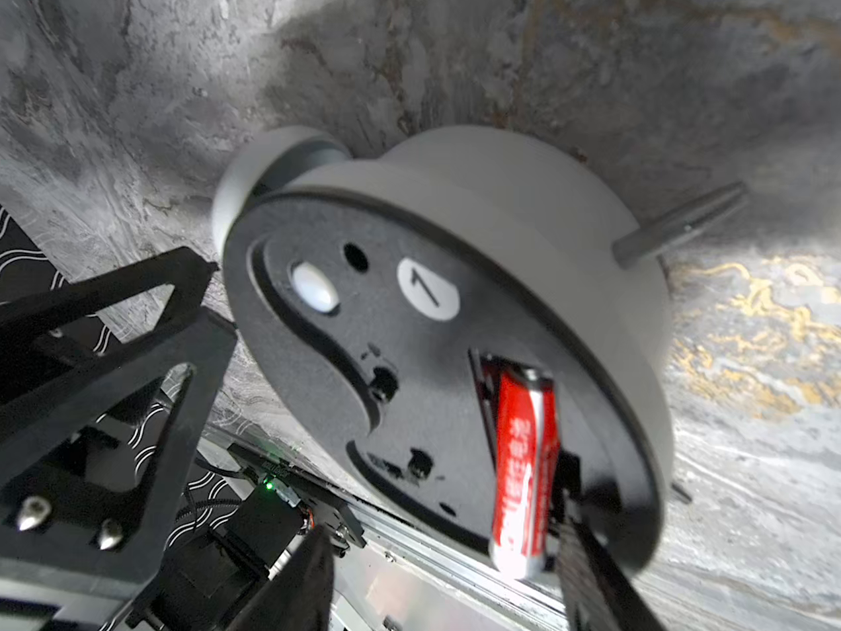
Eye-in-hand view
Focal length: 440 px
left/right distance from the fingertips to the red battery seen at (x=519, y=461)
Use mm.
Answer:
The left/right displacement of the red battery seen at (x=519, y=461) relative to the tool tip is 13mm to the right.
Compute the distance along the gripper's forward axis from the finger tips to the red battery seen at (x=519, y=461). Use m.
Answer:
Moving straight along its axis, the tool tip reaches the level of the red battery seen at (x=519, y=461) after 0.007m.
